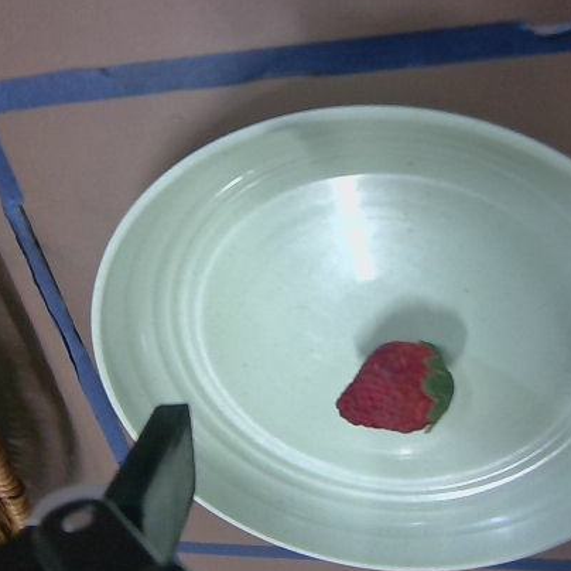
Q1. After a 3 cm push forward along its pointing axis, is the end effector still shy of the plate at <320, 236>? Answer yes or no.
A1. yes

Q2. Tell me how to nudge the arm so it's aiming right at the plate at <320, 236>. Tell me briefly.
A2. Shift it 2.0 cm left and 3.4 cm up.

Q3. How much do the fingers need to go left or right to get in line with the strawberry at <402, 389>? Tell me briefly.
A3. 0.7 cm right, more or less.

